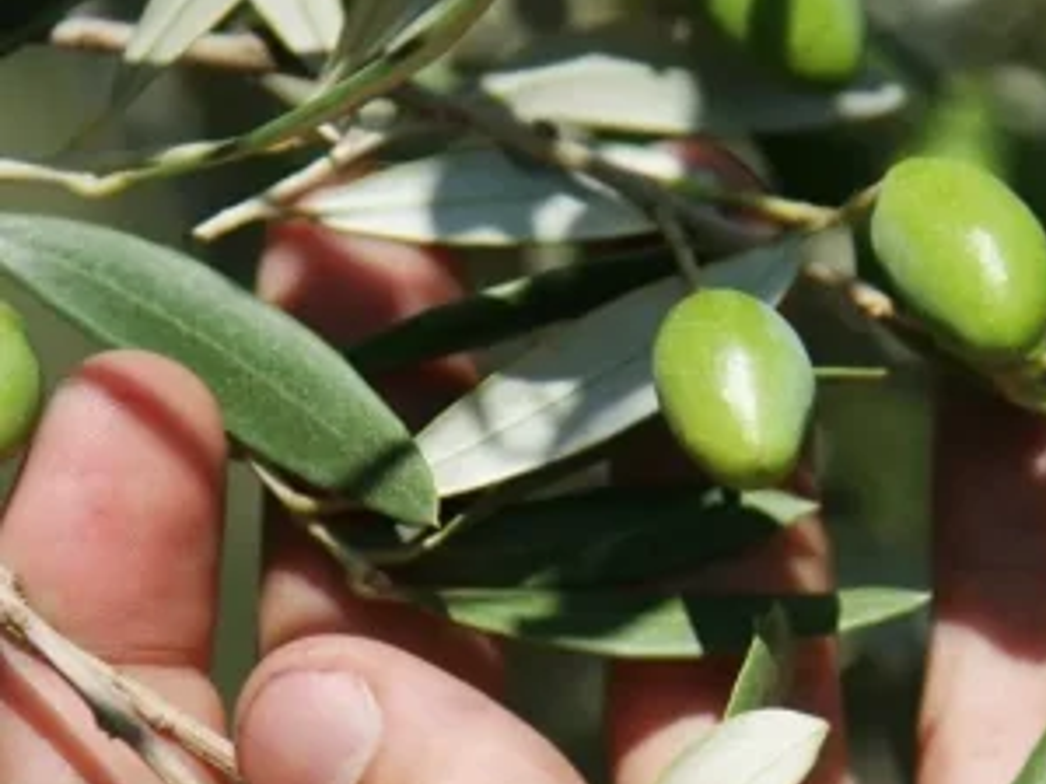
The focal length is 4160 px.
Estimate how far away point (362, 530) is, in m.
0.453
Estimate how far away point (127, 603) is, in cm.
45.7
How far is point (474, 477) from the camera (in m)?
0.443
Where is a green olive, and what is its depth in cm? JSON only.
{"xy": [736, 386], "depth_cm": 41.4}
